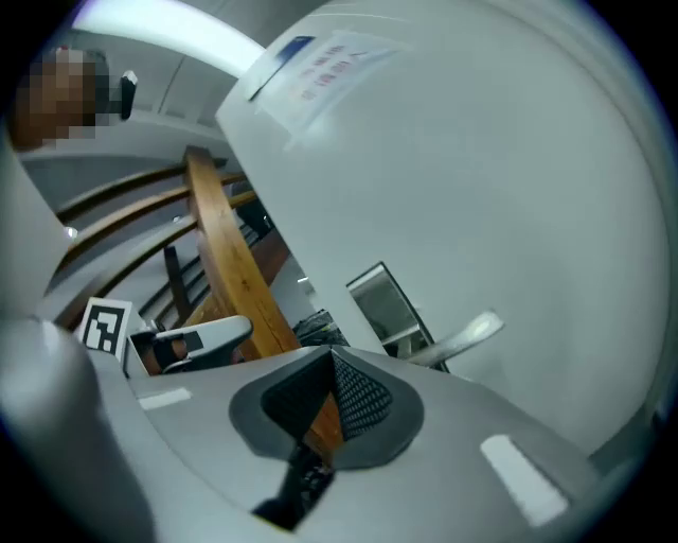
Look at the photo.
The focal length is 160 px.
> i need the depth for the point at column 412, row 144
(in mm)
185 millimetres.
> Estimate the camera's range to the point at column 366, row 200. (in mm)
229 millimetres.
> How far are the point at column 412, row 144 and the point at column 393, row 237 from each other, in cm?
14.1 centimetres.
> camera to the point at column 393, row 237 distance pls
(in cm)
22.0 centimetres.
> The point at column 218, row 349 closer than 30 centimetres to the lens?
Yes.
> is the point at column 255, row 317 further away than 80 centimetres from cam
No.
